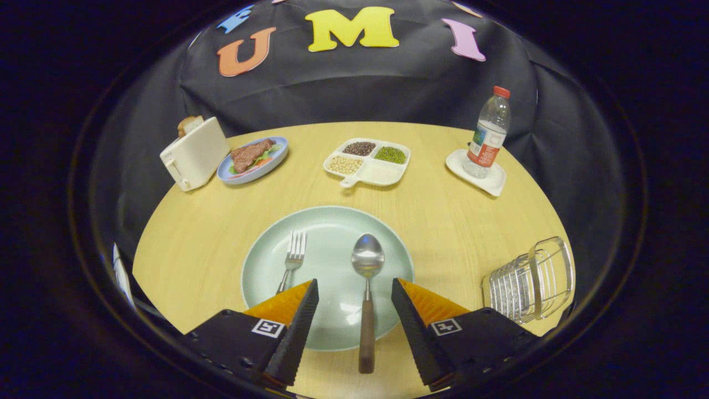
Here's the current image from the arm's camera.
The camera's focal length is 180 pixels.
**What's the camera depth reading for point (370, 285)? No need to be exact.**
18 centimeters

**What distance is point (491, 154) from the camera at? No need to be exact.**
27 centimeters

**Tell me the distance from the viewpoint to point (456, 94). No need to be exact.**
53 centimeters

